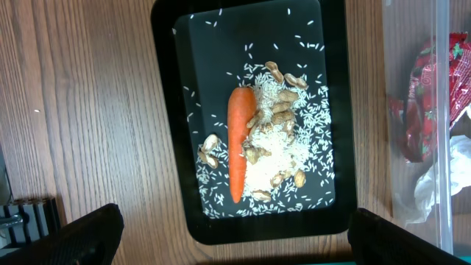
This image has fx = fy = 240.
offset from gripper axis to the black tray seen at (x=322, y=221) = 105 millimeters to the right and 152 millimeters down
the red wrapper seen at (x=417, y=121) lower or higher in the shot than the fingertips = higher
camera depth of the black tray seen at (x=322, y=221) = 290 millimeters
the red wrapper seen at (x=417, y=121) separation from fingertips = 233 millimeters
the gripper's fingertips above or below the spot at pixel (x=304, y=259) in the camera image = above
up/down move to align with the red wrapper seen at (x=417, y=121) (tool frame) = 21 millimeters down
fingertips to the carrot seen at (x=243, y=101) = 173 millimeters
